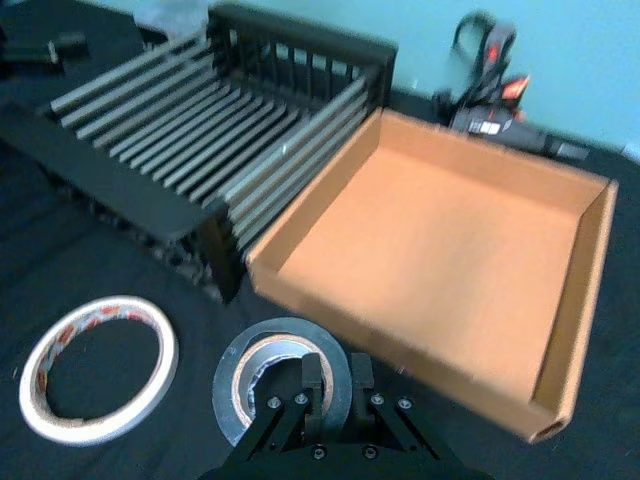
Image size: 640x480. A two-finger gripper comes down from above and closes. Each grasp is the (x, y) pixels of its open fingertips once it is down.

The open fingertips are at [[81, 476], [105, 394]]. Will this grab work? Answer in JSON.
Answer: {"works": true}

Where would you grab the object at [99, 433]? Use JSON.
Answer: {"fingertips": [[4, 418], [75, 387]]}

